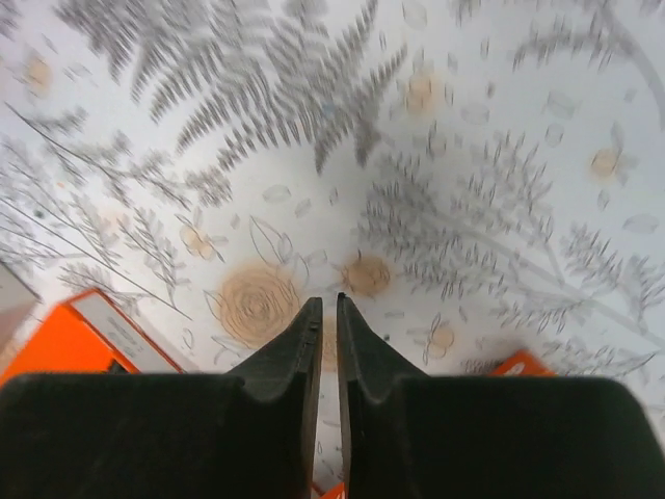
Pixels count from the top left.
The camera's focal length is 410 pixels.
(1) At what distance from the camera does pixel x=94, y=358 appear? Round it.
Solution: 0.20 m
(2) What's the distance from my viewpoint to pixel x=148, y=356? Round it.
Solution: 0.21 m
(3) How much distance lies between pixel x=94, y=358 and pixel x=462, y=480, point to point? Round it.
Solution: 0.21 m
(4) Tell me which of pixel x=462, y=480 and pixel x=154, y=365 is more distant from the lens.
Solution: pixel x=154, y=365
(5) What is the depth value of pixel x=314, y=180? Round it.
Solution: 0.18 m
